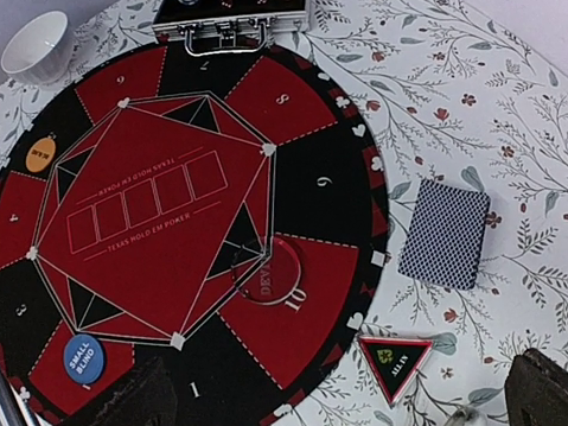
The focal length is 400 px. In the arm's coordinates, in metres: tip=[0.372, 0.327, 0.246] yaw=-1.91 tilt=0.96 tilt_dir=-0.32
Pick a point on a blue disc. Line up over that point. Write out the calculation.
Blue disc: at (84, 360)
Where the gripper would land: (346, 382)
Gap right in the picture ≈ -0.240 m
Gap up in the picture ≈ 0.001 m
Picture right, in the arm's axes = (cos(yaw), sin(yaw)) = (cos(-1.91), sin(-1.91)) = (-0.333, -0.943)
Picture up, in the arm's axes = (-sin(yaw), cos(yaw)) = (0.943, -0.333)
Move = gap right × picture right + gap up × picture up = -0.240 × (-0.333, -0.943) + 0.001 × (0.943, -0.333) = (0.081, 0.226) m
Target = tip + move = (0.372, 0.327) + (0.081, 0.226) = (0.453, 0.553) m
Distance to move = √(0.081² + 0.226²) = 0.240 m
Lined up to begin with (within 0.02 m)? 0.240 ≥ 0.02, so no
